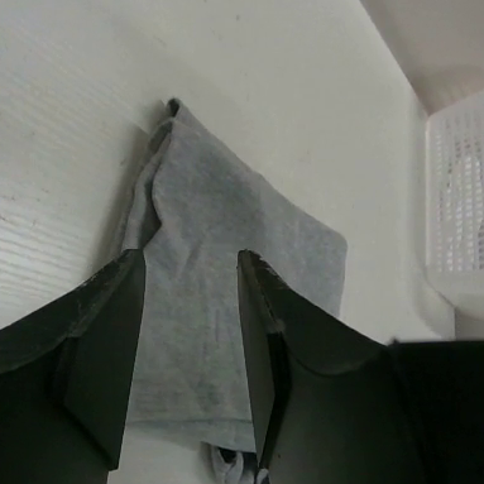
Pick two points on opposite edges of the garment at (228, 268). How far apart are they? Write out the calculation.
Real size ≈ 16.4 cm
Edge pixels: (172, 433), (261, 176)
Size in pixels = √((261 - 172)² + (433 - 176)²) = 272 px
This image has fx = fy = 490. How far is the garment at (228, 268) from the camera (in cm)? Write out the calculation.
Depth = focal length × real size / size in pixels = 490 × 16.4 / 272 = 29.5 cm
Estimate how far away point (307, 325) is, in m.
0.087
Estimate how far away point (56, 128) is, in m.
0.238
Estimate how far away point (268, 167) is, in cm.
38.7
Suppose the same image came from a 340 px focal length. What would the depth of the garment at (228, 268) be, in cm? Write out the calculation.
Depth = focal length × real size / size in pixels = 340 × 16.4 / 272 = 20.5 cm
